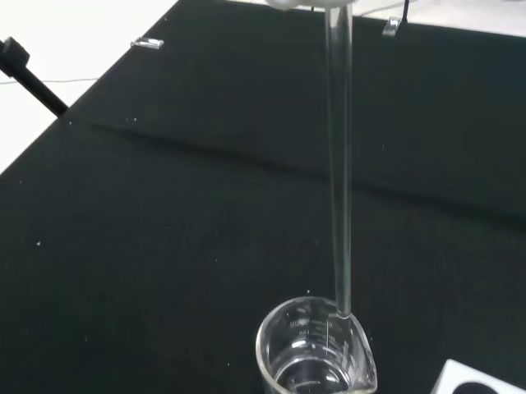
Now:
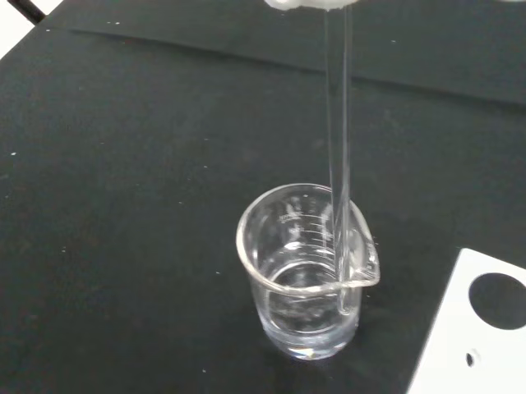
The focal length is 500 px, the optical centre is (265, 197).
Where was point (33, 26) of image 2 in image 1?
[55, 118]
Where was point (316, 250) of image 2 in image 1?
[320, 348]
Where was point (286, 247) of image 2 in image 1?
[293, 346]
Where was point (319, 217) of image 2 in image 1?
[324, 323]
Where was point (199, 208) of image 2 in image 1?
[210, 301]
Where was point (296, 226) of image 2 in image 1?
[303, 330]
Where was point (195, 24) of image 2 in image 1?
[204, 124]
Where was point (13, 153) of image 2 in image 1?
[38, 243]
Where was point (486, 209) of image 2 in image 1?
[465, 310]
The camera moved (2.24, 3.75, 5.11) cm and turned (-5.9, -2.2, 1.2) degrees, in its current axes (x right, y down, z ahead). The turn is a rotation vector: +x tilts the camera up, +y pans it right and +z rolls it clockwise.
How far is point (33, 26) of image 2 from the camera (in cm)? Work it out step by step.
Match in image 1: (55, 118)
Lens distortion: small
Without the rotation = (55, 118) rotated by (5.9, 2.2, -1.2) degrees = (71, 70)
Shift in y = 70 - 26 = 44 px
Pixels from centre = 70 - 197 = -127 px
Depth = (focal length · move down - pixels from centre · move ahead) / shift = (500 · 3.75 - (-127) · 5.11) / 44 = (1875 - (-648.97)) / 44 = 2523.97 / 44 = 57.4 cm
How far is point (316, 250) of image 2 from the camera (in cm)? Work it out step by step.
Match in image 1: (320, 348)
Lens distortion: small
Without the rotation = (320, 348) rotated by (5.9, 2.2, -1.2) degrees = (340, 293)
Shift in y = 293 - 250 = 43 px
Pixels from centre = 293 - 197 = 96 px
Depth = (focal length · move down - pixels from centre · move ahead) / shift = (500 · 3.75 - 96 · 5.11) / 43 = (1875 - 490.56) / 43 = 1384.44 / 43 = 32.2 cm
